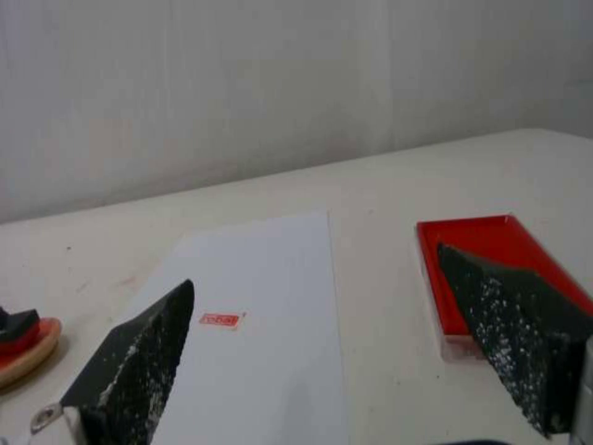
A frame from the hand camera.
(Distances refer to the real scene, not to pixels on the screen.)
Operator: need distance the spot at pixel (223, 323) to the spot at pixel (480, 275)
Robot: around 213 mm
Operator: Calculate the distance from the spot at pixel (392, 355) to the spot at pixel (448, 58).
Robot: around 533 mm
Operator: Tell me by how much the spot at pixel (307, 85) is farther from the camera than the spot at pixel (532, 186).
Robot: around 213 mm
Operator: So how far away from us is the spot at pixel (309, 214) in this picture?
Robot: around 434 mm
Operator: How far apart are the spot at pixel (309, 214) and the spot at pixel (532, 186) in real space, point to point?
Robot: around 293 mm
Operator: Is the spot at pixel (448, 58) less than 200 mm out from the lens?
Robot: no
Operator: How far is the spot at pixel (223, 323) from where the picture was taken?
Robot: around 261 mm
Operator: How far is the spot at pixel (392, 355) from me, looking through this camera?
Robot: around 205 mm
